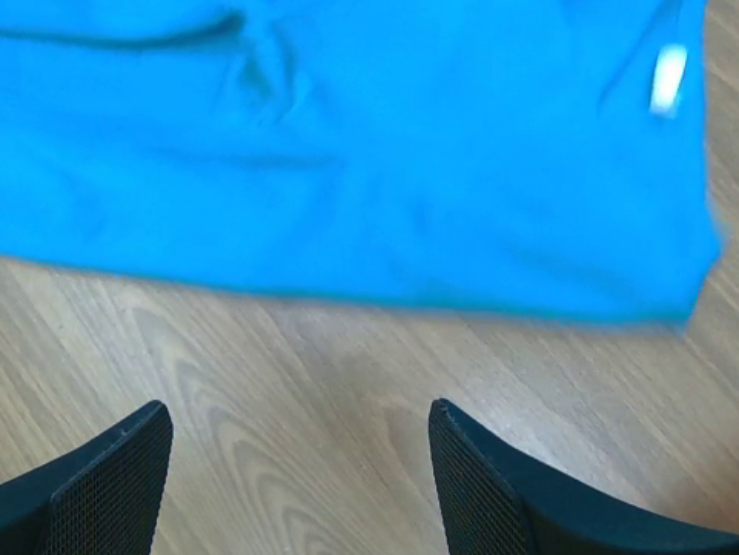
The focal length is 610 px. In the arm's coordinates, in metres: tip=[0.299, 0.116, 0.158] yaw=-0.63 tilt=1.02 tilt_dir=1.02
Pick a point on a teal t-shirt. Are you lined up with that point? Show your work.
Teal t-shirt: at (286, 148)
Going straight down, the gripper lands at: (344, 420)
Gap right in the image ~ -0.027 m
Gap up in the image ~ 0.137 m
Image right, in the arm's axes = (cos(yaw), sin(yaw)) = (cos(-0.63), sin(-0.63)) = (0.808, -0.589)
Image up, in the arm's axes = (-sin(yaw), cos(yaw)) = (0.589, 0.808)
Move = gap right * image right + gap up * image up = -0.027 * (0.808, -0.589) + 0.137 * (0.589, 0.808) = (0.059, 0.127) m
New position = tip + move = (0.299, 0.116) + (0.059, 0.127) = (0.358, 0.243) m
Length of the move = sqrt(0.059**2 + 0.127**2) = 0.140 m
Lined up (within 0.02 m)? 0.140 >= 0.02, so no
